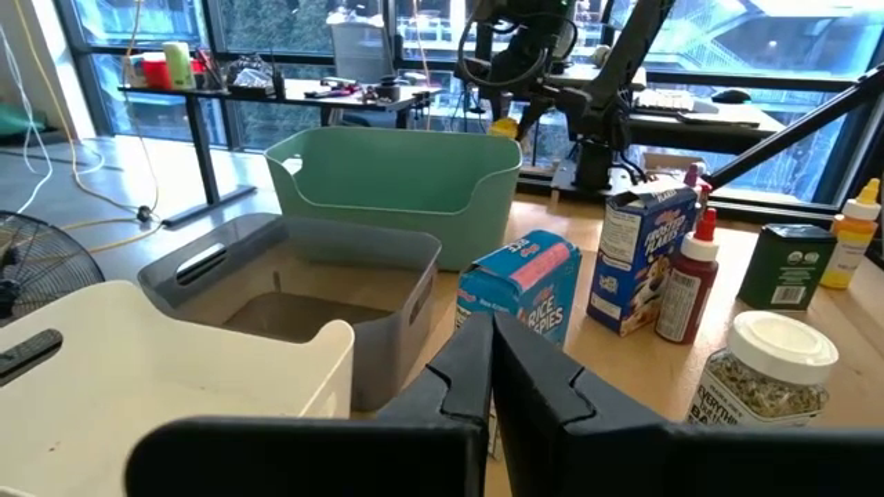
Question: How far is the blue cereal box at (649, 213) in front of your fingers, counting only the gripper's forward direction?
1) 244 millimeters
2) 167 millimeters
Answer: 1)

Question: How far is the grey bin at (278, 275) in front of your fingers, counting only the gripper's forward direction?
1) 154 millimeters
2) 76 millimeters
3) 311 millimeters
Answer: 3)

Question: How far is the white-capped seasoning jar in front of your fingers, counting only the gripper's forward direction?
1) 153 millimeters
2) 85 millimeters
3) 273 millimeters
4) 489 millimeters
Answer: 2)

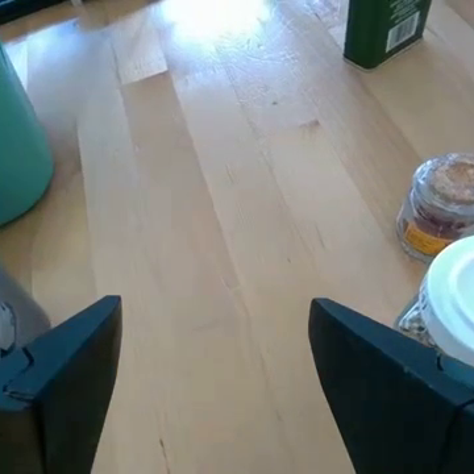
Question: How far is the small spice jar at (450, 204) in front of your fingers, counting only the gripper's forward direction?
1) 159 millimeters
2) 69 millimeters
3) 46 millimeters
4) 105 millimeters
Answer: 4)

